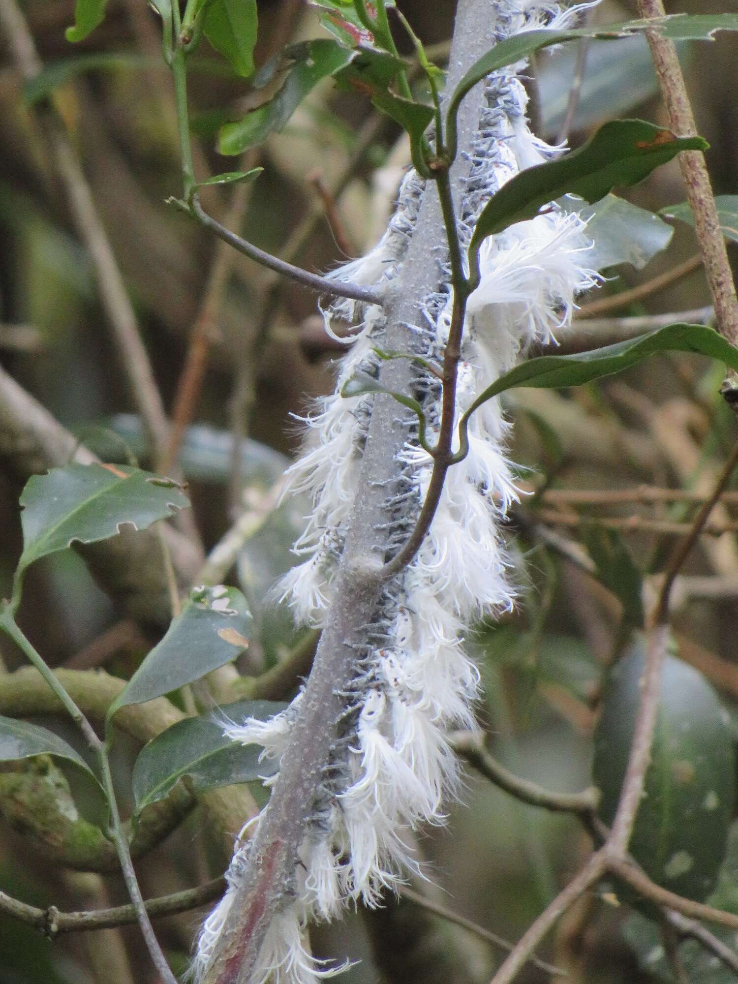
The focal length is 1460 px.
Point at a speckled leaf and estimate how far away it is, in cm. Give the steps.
Pixel: (91, 505)
Edges: (20, 520), (178, 485)
Size in pixels = sqrt((178 - 20)^2 + (520 - 485)^2) = 162 px
True size ≈ 4.3 cm
Depth = focal length * true size / size in pixels = 1460 * 4.3 / 162 = 38.8 cm
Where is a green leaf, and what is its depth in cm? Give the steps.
Pixel: (581, 173)
Edges: (471, 236), (699, 138)
Size in pixels = sqrt((699 - 471)^2 + (236 - 138)^2) = 248 px
True size ≈ 4.8 cm
Depth = focal length * true size / size in pixels = 1460 * 4.8 / 248 = 28.3 cm
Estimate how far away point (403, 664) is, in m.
0.320
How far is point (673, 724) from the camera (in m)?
0.477
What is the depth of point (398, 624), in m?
0.321
